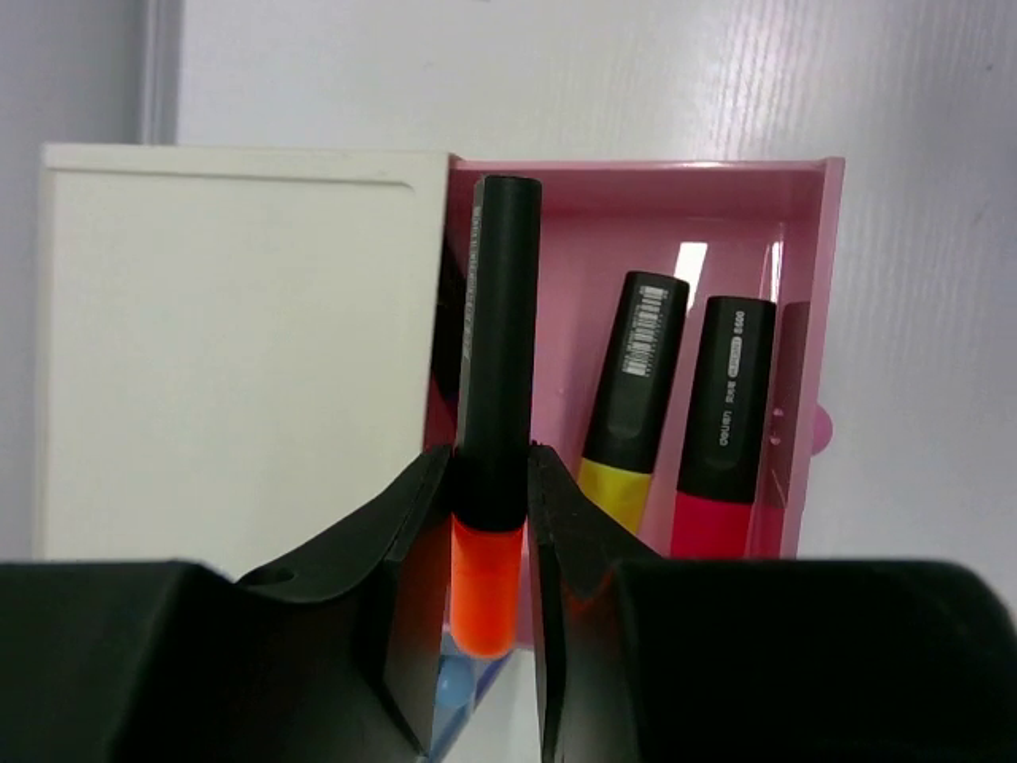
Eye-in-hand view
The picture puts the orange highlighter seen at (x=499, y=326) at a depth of 12.9 centimetres.
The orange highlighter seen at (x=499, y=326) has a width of 1.5 centimetres.
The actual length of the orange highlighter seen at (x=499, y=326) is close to 10.5 centimetres.
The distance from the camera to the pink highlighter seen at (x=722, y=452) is 21.8 centimetres.
